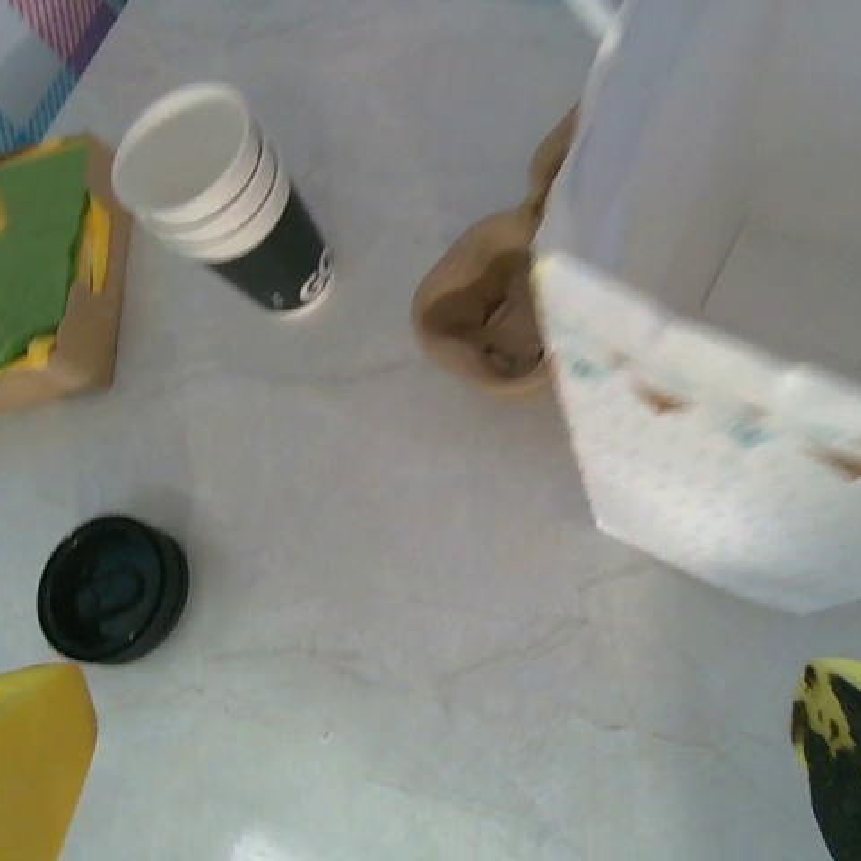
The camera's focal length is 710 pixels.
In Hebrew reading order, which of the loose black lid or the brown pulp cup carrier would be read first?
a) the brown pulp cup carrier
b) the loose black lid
a

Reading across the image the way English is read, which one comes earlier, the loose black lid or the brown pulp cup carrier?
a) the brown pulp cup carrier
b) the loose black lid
b

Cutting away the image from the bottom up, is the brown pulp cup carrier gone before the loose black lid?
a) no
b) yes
a

